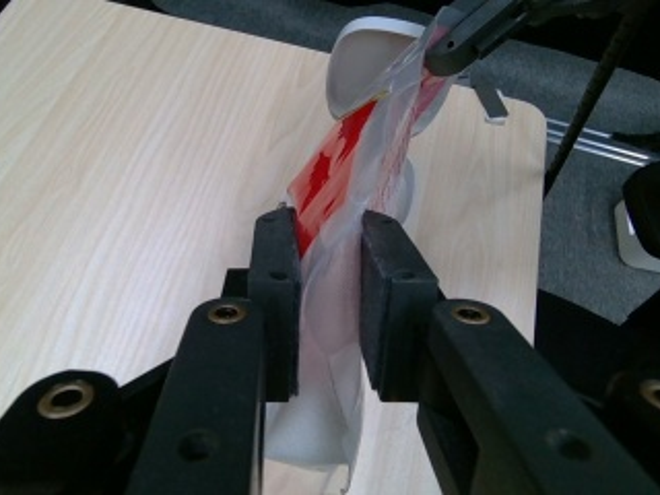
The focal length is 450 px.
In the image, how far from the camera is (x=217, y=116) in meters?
0.434

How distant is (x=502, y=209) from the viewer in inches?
16.63

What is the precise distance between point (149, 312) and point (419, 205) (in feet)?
0.824

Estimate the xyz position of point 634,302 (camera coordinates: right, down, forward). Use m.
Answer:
(0.709, 0.128, 1.101)

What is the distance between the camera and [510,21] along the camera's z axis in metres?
0.212

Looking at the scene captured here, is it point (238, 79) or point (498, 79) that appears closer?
point (238, 79)

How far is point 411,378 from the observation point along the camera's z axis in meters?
0.089

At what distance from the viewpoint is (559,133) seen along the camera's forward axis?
127.9cm

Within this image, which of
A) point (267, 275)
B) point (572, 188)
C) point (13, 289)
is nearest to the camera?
point (267, 275)

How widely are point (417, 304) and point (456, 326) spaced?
11 millimetres

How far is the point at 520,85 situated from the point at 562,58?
0.193 meters

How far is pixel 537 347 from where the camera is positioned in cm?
44.9

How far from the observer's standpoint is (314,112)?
44.8 centimetres

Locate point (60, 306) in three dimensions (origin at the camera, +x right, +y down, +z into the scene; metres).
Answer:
(-0.215, 0.047, 0.339)

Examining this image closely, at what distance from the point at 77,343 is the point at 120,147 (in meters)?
0.186

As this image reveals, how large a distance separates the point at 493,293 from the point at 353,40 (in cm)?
23.7

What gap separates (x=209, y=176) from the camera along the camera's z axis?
404 mm

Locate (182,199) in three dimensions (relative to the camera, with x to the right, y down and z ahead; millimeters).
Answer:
(-132, -43, 392)

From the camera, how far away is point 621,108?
1349mm

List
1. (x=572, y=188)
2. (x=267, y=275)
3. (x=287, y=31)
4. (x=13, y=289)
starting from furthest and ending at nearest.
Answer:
(x=287, y=31) > (x=572, y=188) > (x=13, y=289) > (x=267, y=275)

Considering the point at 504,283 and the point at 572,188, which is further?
the point at 572,188

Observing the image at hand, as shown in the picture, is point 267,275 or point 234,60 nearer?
point 267,275

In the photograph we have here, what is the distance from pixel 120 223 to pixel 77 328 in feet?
0.312
